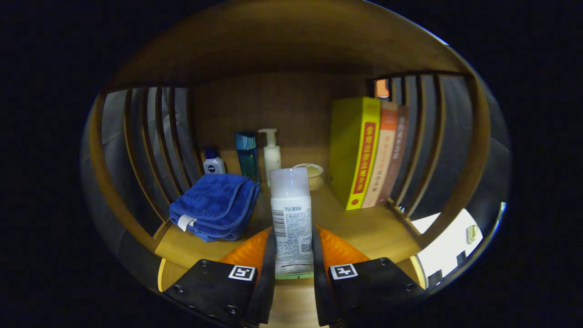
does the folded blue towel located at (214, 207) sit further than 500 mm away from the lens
no
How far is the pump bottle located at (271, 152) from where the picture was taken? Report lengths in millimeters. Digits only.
420
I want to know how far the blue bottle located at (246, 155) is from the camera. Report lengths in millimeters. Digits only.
399
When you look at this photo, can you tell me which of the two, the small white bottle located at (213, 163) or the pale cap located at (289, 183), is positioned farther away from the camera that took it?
small white bottle
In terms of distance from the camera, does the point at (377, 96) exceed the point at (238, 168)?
no
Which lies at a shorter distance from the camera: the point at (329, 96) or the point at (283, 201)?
point at (283, 201)
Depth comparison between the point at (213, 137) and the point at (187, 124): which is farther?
point at (213, 137)
